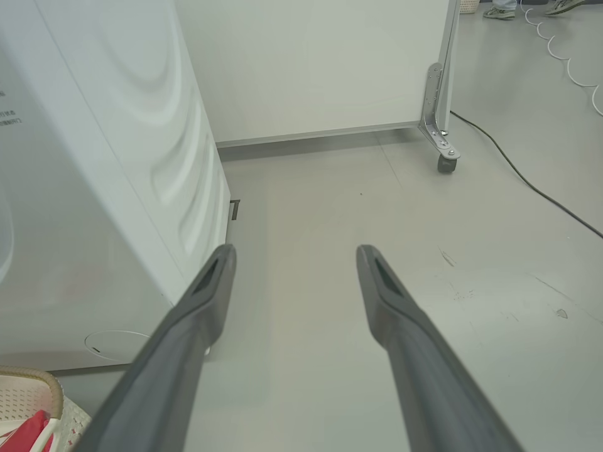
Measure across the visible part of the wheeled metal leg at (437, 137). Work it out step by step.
True size ~ 25.2 cm
Edge pixels: (427, 77), (444, 172)
Size in pixels = sqrt((444 - 427)**2 + (172 - 77)**2) = 97 px
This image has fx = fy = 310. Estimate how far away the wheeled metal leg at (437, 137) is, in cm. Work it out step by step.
Distance = focal length * true size / size in pixels = 310 * 25.2 / 97 = 80.5 cm
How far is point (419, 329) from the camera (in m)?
0.071
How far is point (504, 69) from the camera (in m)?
1.236
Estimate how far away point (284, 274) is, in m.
0.601
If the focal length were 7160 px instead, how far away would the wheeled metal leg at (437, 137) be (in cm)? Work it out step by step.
Distance = focal length * true size / size in pixels = 7160 * 25.2 / 97 = 1860.1 cm
